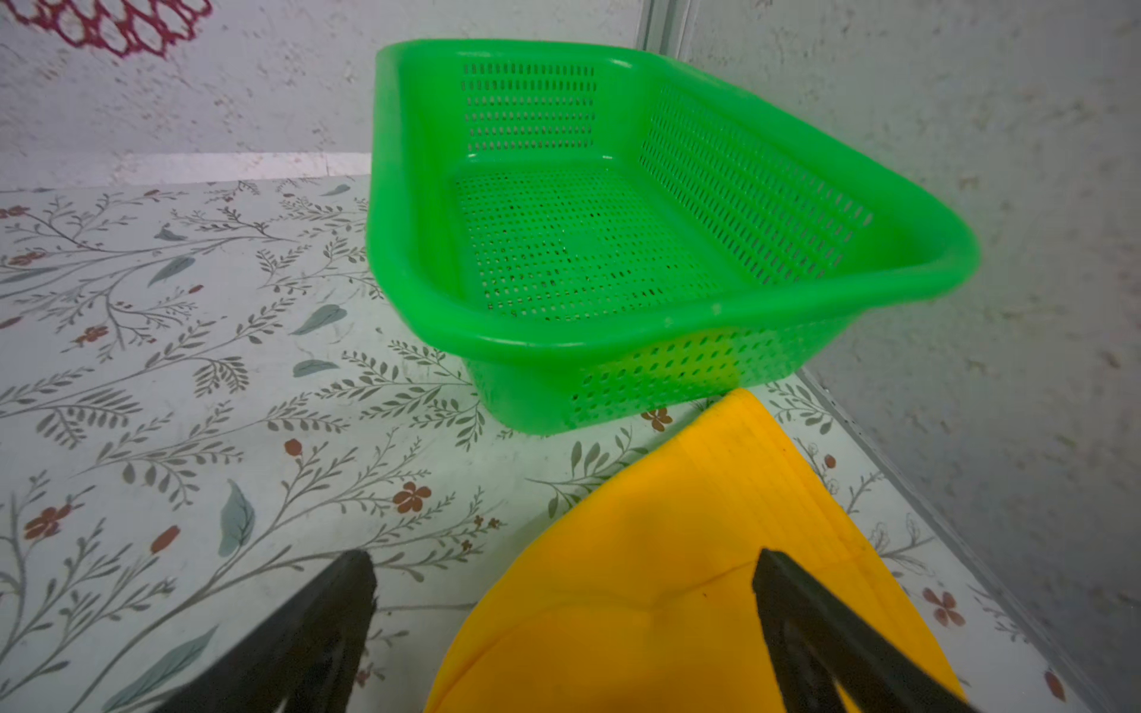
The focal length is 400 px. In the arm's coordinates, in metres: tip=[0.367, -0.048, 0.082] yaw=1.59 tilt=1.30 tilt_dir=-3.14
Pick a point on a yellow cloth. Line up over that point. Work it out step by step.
Yellow cloth: pixel (615, 622)
Spot straight below the gripper: (558, 636)
Offset right in the picture ≈ 0.019 m
Offset up in the picture ≈ 0.005 m
Picture right, in the arm's axes = (cos(yaw), sin(yaw)) = (cos(1.59), sin(1.59)) = (-0.019, 1.000)
Picture up, in the arm's axes = (-sin(yaw), cos(yaw)) = (-1.000, -0.019)
Move = offset right · picture right + offset up · picture up = 0.019 · (-0.019, 1.000) + 0.005 · (-1.000, -0.019) = (-0.005, 0.019) m
New position = tip + move = (0.367, -0.048) + (-0.005, 0.019) = (0.362, -0.029) m
Distance to move = √((-0.005)² + 0.019²) = 0.01965 m
Lined up already (within 0.02 m)? 0.01965 < 0.02, so yes
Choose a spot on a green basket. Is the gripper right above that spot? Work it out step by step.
Green basket: pixel (627, 236)
Spot straight below the gripper: (558, 636)
Offset right in the picture ≈ 0.053 m
Offset up in the picture ≈ 0.276 m
Picture right, in the arm's axes = (cos(yaw), sin(yaw)) = (cos(1.59), sin(1.59)) = (-0.019, 1.000)
Picture up, in the arm's axes = (-sin(yaw), cos(yaw)) = (-1.000, -0.019)
Move = offset right · picture right + offset up · picture up = 0.053 · (-0.019, 1.000) + 0.276 · (-1.000, -0.019) = (-0.277, 0.048) m
New position = tip + move = (0.367, -0.048) + (-0.277, 0.048) = (0.090, 0.000) m
Distance to move = √((-0.277)² + 0.048²) = 0.281 m
Lined up (within 0.02 m)? 0.281 ≥ 0.02, so no
